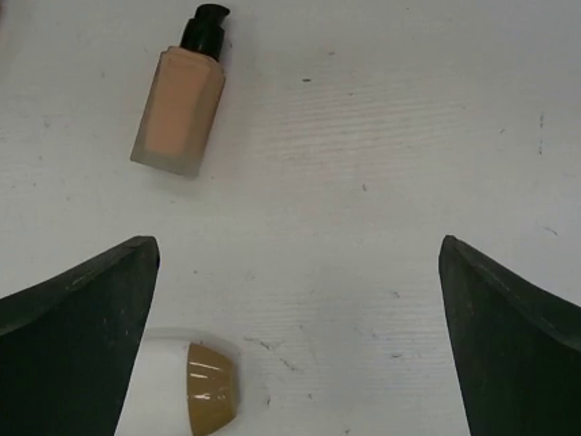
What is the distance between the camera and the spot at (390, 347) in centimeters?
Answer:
Its depth is about 32.0cm.
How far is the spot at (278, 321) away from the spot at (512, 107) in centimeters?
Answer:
It comes to 19.0cm.
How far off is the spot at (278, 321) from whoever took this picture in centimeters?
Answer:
The camera is 32.7cm from the spot at (278, 321).
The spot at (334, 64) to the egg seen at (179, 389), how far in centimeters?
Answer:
approx 21.1cm
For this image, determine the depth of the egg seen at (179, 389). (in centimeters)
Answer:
It's 31.3cm away.
